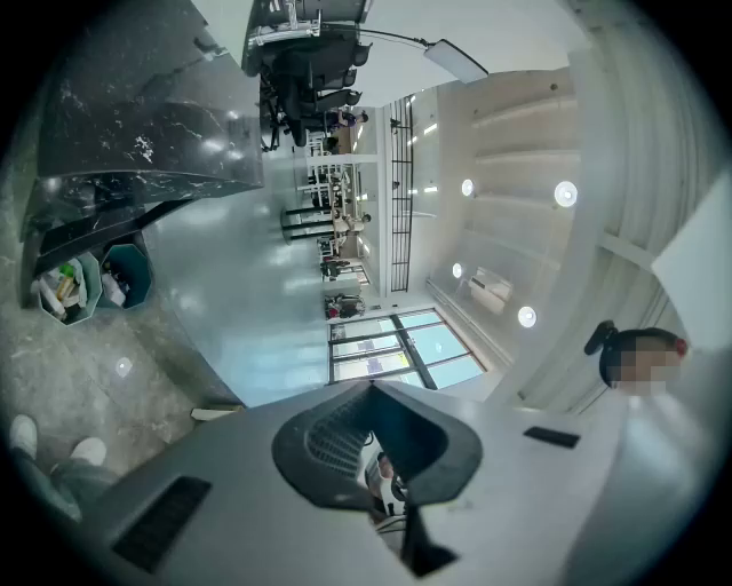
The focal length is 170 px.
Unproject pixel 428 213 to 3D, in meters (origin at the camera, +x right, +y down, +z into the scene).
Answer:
(2.566, -3.543, 6.736)

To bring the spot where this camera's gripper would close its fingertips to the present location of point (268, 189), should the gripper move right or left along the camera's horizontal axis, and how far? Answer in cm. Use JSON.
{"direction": "left", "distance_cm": 125.5}

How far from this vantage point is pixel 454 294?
271.60 inches

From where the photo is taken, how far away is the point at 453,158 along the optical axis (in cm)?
524.1

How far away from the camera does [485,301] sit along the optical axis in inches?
204.40

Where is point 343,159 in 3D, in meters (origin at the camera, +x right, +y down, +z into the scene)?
(-0.853, -4.809, 5.115)

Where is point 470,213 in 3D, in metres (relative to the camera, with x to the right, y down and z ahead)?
(3.969, -3.221, 5.752)

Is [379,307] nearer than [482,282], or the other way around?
[482,282]

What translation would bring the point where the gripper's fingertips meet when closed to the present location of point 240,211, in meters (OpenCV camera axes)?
(-1.098, -0.786, 1.089)

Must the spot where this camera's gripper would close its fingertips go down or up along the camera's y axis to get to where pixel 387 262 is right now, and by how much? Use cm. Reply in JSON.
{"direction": "up", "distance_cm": 149.1}

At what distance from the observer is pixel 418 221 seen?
673.8 centimetres

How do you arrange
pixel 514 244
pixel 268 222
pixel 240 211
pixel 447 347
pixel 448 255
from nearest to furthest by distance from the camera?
pixel 240 211 < pixel 268 222 < pixel 514 244 < pixel 447 347 < pixel 448 255

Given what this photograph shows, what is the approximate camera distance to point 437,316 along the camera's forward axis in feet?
22.991

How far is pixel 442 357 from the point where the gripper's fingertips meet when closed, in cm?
606.8

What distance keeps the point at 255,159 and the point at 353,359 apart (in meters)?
5.595

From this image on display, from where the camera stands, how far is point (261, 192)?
1.601 m

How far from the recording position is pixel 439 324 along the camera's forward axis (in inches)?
259.87

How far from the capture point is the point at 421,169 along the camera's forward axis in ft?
19.334

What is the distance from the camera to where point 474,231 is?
18.922 ft

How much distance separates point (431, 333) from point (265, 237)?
19.990 ft

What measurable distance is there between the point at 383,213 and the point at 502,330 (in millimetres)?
5887

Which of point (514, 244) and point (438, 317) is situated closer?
point (514, 244)

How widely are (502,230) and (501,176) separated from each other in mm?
1881

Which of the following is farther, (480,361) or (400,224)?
(400,224)

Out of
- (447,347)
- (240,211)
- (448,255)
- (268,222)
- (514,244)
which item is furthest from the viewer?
(448,255)

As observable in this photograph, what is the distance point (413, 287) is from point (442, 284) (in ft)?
4.441

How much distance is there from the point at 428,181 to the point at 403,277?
4268 millimetres
